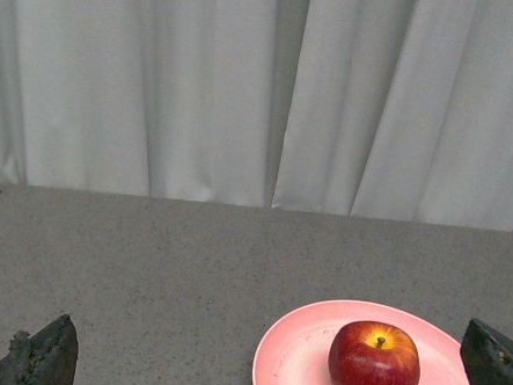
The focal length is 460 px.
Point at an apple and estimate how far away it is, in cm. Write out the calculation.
Location: (374, 356)
Opposite edges: (329, 370), (419, 370)
Span in the image = 419 - 329 = 90 px
True span ≈ 7.4 cm
Distance = focal length · true span / span in the image = 460 · 7.4 / 90 = 37.8 cm
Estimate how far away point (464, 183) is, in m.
0.70
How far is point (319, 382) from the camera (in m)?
0.44
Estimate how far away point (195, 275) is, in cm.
58.6
